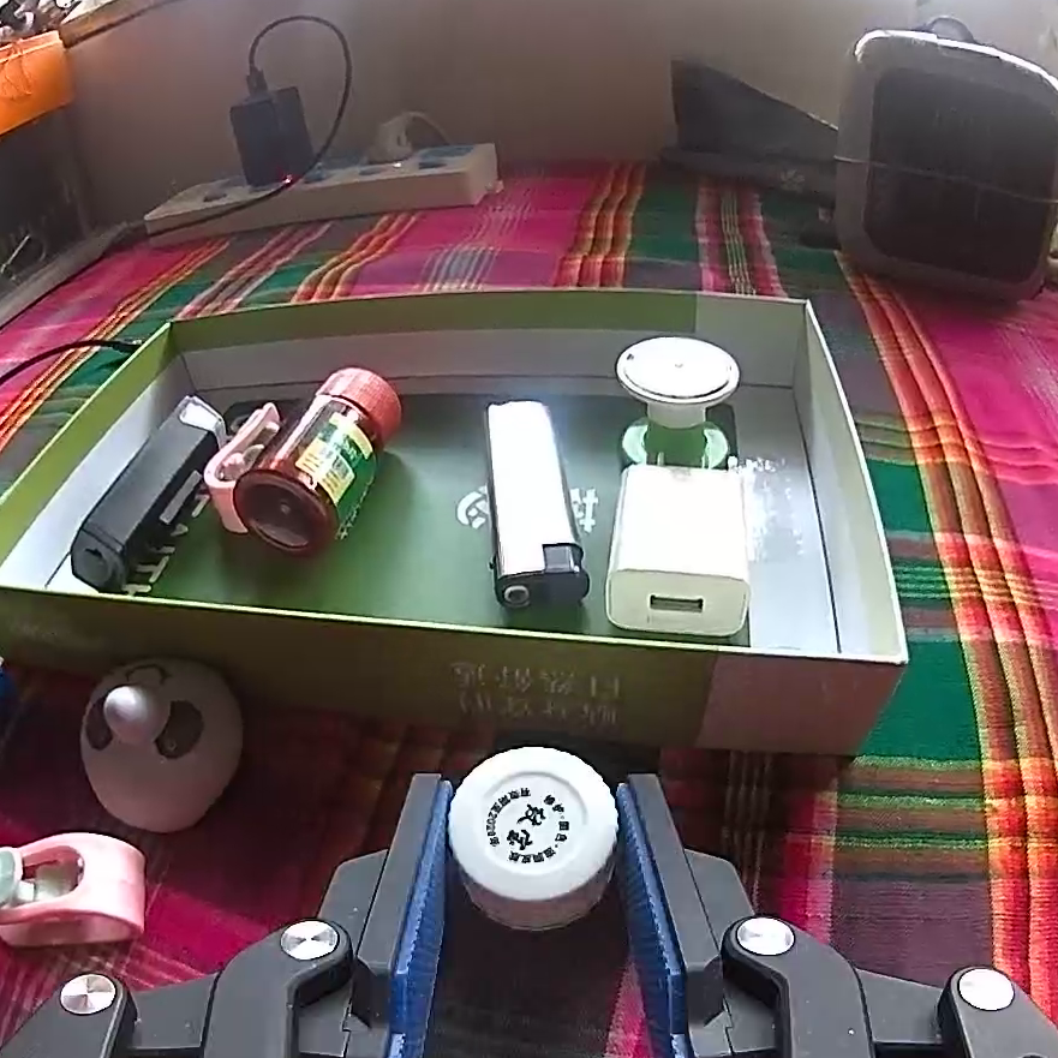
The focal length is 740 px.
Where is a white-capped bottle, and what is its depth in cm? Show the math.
Pixel: (532, 841)
Opposite edges: (533, 746), (533, 931)
Size in pixels = 931 − 746 = 185 px
Physical size ≈ 3.0 cm
Depth = focal length × physical size ÷ size in pixels = 740 × 3.0 ÷ 185 = 12.0 cm
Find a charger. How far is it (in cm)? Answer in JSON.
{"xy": [679, 553], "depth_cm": 16.6}
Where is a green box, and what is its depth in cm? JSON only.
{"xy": [820, 697], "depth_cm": 13.6}
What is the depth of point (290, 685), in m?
0.161
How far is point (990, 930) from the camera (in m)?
0.120
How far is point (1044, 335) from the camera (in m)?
0.283
